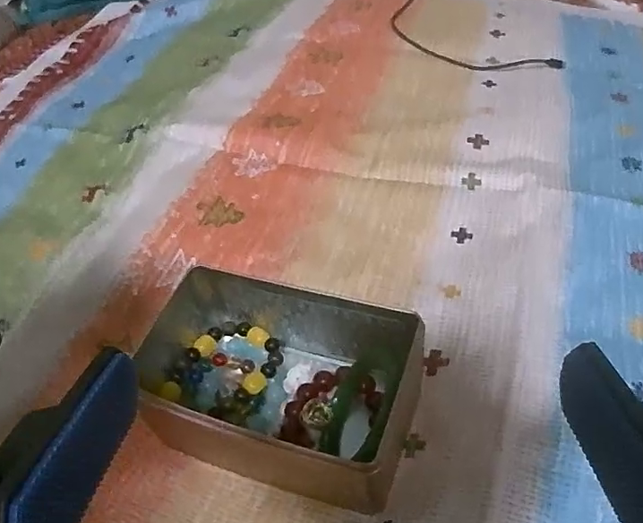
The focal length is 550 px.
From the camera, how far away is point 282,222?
43.0cm

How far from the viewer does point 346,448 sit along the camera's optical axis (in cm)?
30.0

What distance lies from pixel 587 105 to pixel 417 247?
262 mm

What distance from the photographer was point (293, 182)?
0.46m

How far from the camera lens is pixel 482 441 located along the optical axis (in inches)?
11.45

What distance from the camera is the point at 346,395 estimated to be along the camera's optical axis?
31.9 cm

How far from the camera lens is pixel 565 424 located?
0.29 m

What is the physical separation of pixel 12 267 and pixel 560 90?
1.815 feet

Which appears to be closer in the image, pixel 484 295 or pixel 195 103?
pixel 484 295

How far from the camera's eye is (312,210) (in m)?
0.44

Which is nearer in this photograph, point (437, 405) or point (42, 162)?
point (437, 405)

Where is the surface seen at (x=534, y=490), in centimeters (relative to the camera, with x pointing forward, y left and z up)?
(26.5, -11.2, -12.6)

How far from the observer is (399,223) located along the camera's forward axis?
0.42 m

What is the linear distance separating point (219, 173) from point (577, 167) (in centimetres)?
31.1

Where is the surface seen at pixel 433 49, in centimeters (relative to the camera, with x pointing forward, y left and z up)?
(59.2, -12.8, 24.3)

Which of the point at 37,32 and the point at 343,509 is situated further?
the point at 37,32

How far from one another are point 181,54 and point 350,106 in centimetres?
26.0

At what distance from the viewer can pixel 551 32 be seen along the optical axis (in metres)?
0.60

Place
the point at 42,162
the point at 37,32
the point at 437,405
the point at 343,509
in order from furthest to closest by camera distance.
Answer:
the point at 37,32 > the point at 42,162 > the point at 437,405 > the point at 343,509

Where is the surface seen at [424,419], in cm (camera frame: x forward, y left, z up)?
(30.8, -5.9, -9.3)

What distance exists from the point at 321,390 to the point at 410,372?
69 millimetres

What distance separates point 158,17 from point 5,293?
49.7cm

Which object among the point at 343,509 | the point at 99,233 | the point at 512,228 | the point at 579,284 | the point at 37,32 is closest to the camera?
the point at 343,509
